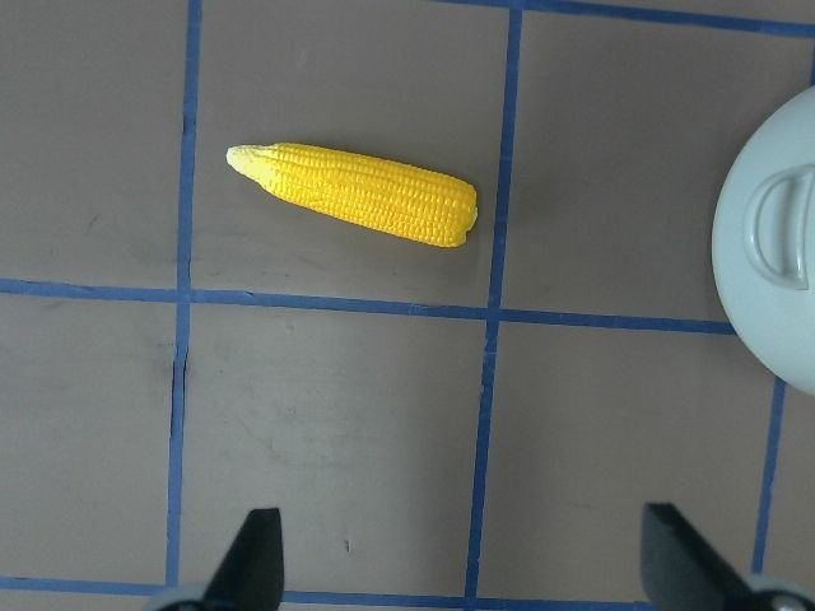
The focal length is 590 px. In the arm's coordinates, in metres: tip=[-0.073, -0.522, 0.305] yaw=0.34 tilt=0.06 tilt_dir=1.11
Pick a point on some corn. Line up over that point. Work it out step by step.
Corn: at (403, 200)
Where the gripper would land: (411, 355)
Offset right in the image: about -0.007 m
Offset up in the image: about 0.114 m
Image right, in the arm's axes = (cos(yaw), sin(yaw)) = (cos(0.34), sin(0.34)) = (0.943, 0.333)
Image up, in the arm's axes = (-sin(yaw), cos(yaw)) = (-0.333, 0.943)
Move = offset right * image right + offset up * image up = -0.007 * (0.943, 0.333) + 0.114 * (-0.333, 0.943) = (-0.045, 0.105) m
New position = tip + move = (-0.073, -0.522) + (-0.045, 0.105) = (-0.118, -0.417) m
Length of the move = sqrt((-0.045)^2 + 0.105^2) = 0.114 m
Lined up before the move (within 0.02 m)? 0.114 >= 0.02, so no
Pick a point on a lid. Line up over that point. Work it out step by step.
Lid: at (765, 223)
Where the gripper would land: (411, 355)
Offset right in the image: about 0.217 m
Offset up in the image: about 0.094 m
Image right, in the arm's axes = (cos(yaw), sin(yaw)) = (cos(0.34), sin(0.34)) = (0.943, 0.333)
Image up, in the arm's axes = (-sin(yaw), cos(yaw)) = (-0.333, 0.943)
Move = offset right * image right + offset up * image up = 0.217 * (0.943, 0.333) + 0.094 * (-0.333, 0.943) = (0.173, 0.161) m
New position = tip + move = (-0.073, -0.522) + (0.173, 0.161) = (0.100, -0.361) m
Length of the move = sqrt(0.173^2 + 0.161^2) = 0.236 m
Lined up before the move (within 0.02 m)? 0.236 >= 0.02, so no
